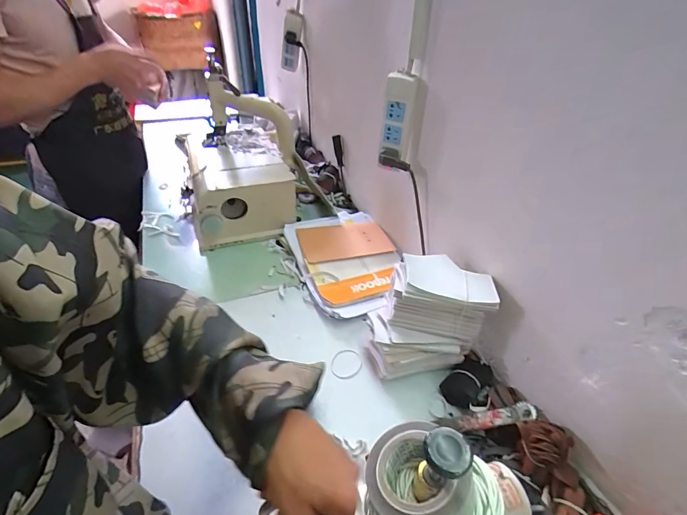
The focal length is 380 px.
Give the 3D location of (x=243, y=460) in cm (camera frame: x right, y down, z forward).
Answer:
(-8.2, 16.7, 30.9)

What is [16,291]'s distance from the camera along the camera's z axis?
242 millimetres

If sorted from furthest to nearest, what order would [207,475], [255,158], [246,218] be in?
[255,158]
[246,218]
[207,475]

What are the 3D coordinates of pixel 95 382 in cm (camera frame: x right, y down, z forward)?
(-22.2, 11.2, 33.8)

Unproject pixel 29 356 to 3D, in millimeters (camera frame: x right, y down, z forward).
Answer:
(-226, 72, 272)

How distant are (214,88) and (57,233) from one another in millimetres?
743

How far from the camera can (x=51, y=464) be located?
260 mm

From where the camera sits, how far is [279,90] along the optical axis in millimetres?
1497

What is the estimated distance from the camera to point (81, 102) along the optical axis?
886 millimetres

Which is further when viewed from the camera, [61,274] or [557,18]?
[557,18]

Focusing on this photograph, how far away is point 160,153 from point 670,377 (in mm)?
1511

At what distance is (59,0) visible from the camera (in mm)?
813

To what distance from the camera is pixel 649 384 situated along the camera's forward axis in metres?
0.395

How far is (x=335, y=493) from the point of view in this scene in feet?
0.971

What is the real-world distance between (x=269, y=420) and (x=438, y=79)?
590 mm

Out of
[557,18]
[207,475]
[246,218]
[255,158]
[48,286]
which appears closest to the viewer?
[48,286]

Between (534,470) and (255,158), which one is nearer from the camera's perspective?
(534,470)

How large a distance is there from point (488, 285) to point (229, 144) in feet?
2.426

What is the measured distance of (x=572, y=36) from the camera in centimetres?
35.0

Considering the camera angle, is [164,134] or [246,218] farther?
[164,134]

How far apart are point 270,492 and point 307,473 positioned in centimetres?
3.2

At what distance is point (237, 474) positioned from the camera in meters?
0.493

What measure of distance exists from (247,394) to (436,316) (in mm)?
352
